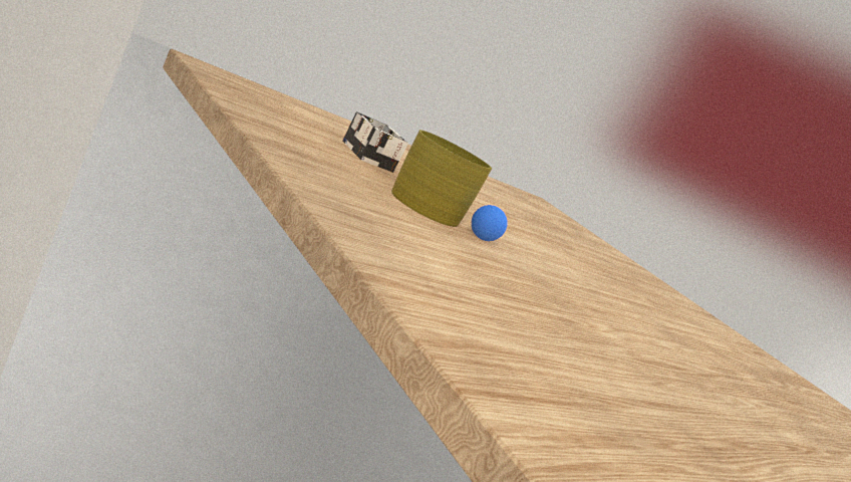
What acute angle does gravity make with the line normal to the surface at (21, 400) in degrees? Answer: 0
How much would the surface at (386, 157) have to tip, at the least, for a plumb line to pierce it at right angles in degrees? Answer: 90
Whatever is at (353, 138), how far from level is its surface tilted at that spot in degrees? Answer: 90
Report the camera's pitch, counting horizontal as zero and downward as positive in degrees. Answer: 14
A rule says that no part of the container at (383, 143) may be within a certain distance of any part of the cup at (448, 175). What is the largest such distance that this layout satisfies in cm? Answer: 7.1
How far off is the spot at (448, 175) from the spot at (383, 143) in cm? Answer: 15.6
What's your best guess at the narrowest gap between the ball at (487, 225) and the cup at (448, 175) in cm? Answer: 0.7
